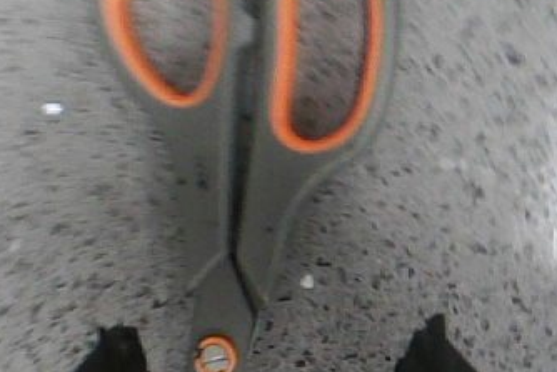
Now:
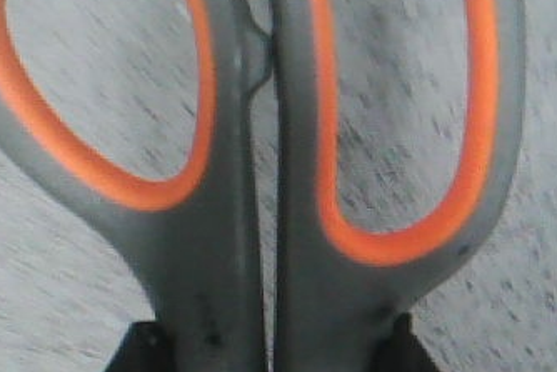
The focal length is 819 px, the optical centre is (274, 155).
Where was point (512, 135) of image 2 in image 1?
moved
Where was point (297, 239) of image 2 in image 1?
moved
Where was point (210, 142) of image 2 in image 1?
moved
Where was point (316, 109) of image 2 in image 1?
moved
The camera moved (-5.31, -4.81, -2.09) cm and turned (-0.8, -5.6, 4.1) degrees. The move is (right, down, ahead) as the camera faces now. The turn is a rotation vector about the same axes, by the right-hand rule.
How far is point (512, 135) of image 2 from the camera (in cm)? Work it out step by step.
Same point in image 1: it moved, so can't triangulate
Depth: about 10.8 cm
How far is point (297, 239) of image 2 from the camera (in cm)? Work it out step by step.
Same point in image 1: it moved, so can't triangulate
Depth: about 10.7 cm
